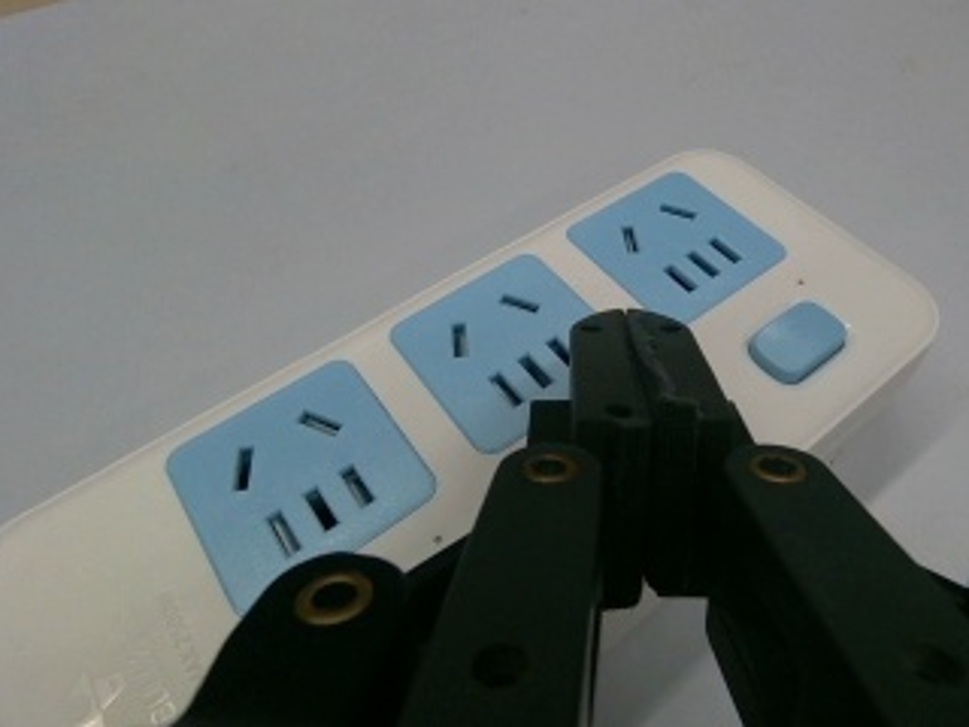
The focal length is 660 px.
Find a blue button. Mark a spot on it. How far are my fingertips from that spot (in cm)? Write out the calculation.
Where the fingertips would meet: at (634, 407), depth ≈ 11.4 cm
Blue button: at (797, 337), depth ≈ 12.0 cm
Forward = object depth - fingertip depth = 12.0 - 11.4 = 0.6 cm
Right of the fingertips ≈ 3.0 cm
Down from the fingertips ≈ -1.2 cm
Distance = sqrt(forward^2 + right^2 + down^2) = sqrt(0.6^2 + 3.0^2 + (-1.2)^2) = 3.3 cm
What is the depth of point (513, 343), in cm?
12.1
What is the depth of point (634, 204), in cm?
14.2
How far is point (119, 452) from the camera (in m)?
0.141
